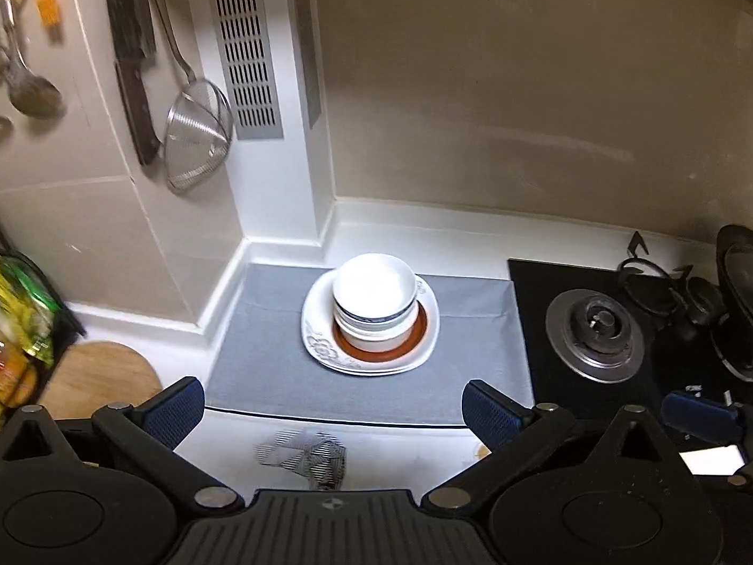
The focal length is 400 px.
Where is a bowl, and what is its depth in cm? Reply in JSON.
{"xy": [374, 288], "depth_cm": 55.2}
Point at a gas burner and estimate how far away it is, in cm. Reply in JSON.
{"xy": [592, 331], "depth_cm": 54.2}
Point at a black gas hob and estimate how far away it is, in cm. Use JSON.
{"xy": [563, 387], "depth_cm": 52.2}
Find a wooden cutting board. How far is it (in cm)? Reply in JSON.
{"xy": [99, 372], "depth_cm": 58.5}
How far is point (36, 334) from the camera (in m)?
0.549
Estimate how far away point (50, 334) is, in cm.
57.7
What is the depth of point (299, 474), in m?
0.465
